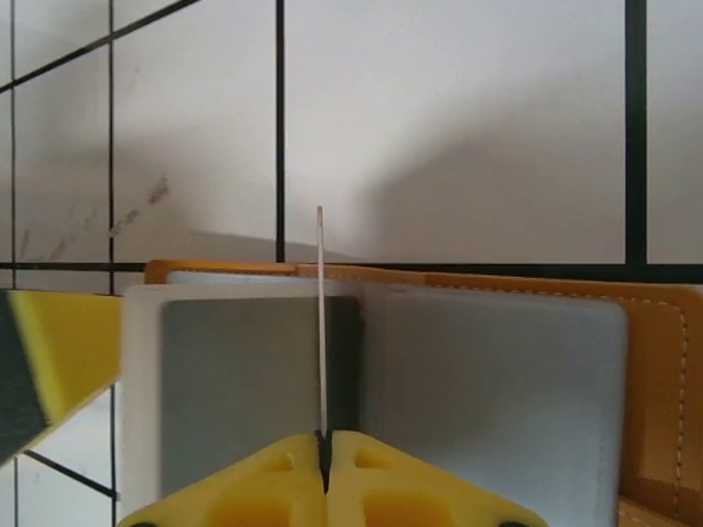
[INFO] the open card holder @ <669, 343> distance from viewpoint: 4.2 in
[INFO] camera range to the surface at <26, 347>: 5.2 in
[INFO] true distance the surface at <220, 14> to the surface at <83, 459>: 8.1 in
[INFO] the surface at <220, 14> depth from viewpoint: 7.5 in
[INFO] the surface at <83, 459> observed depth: 9.7 in
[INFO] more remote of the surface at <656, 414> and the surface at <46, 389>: the surface at <46, 389>
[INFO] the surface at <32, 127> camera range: 10.8 in
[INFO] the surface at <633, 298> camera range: 4.4 in
